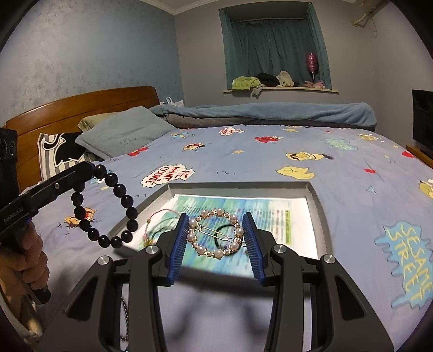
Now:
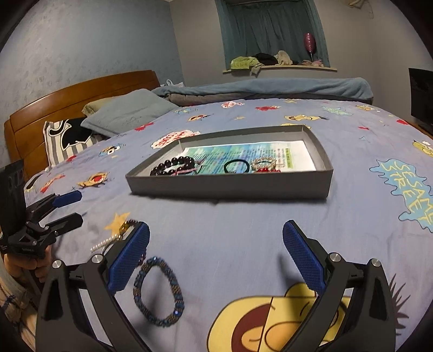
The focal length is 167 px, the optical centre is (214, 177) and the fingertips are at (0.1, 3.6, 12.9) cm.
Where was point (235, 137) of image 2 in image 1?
[230, 190]
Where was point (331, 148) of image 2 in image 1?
[334, 210]
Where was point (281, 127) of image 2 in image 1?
[282, 182]
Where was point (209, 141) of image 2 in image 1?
[201, 190]
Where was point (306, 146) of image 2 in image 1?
[308, 208]
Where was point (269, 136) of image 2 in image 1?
[268, 192]
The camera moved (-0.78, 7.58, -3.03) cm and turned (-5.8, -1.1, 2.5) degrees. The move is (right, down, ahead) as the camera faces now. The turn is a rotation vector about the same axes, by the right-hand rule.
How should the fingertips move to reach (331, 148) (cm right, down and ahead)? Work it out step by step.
Match in image 1: (334, 210)
Lens distortion: too large to triangulate
Estimated depth ≈ 24.7 cm
Right of the camera ≈ 21.3 cm
Down from the camera ≈ -5.3 cm
Offset = (right, down, depth) - fingertips = (21.3, -5.3, 24.7) - (0.1, 3.6, 12.9) = (21.2, -8.9, 11.8) cm
Would the fingertips close on that exact spot? no
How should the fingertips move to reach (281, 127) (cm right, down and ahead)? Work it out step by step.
Match in image 1: (282, 182)
Lens distortion: too large to triangulate
Estimated depth ≈ 30.3 cm
Right of the camera ≈ 13.2 cm
Down from the camera ≈ -10.0 cm
Offset = (right, down, depth) - fingertips = (13.2, -10.0, 30.3) - (0.1, 3.6, 12.9) = (13.1, -13.6, 17.4) cm
Would the fingertips close on that exact spot? no
